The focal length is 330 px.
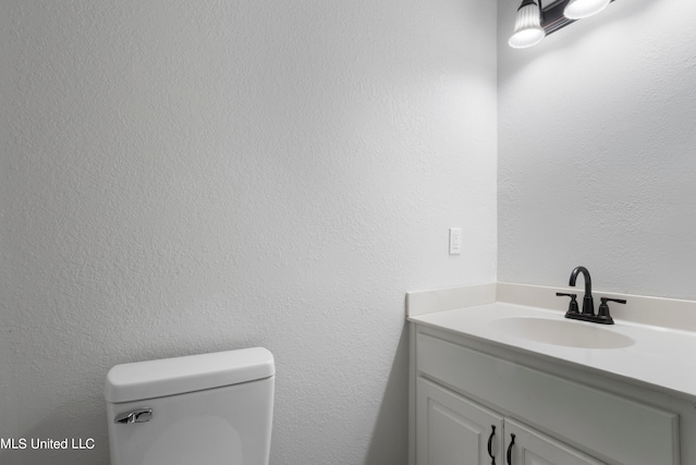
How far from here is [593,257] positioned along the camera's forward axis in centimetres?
135

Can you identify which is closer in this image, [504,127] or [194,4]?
[194,4]

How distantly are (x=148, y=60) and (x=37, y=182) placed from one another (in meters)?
0.43

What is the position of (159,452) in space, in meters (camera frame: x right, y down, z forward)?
(-0.45, 0.52, 0.78)

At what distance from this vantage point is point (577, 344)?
4.04ft

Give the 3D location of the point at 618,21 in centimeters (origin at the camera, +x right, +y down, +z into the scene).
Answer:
(105, -82, 128)

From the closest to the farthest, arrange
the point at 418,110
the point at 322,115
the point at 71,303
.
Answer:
the point at 71,303, the point at 322,115, the point at 418,110

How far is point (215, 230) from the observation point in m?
1.00

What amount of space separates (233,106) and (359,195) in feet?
1.74

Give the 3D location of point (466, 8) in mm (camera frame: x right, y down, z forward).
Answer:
(567, -1073, 1577)

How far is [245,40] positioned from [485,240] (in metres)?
1.33

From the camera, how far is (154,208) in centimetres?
92

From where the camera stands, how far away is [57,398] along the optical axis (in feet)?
2.68

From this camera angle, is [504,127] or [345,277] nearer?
[345,277]

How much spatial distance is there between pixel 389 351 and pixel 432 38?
4.46ft

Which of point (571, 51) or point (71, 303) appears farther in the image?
point (571, 51)

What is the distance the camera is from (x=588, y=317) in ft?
4.07

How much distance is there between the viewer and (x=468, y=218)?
62.1 inches

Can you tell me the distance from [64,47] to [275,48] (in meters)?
0.56

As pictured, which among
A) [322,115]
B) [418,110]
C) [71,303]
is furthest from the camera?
[418,110]

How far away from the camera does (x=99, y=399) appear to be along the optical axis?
0.85 meters

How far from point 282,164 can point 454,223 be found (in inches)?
33.2

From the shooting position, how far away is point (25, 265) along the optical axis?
79 centimetres
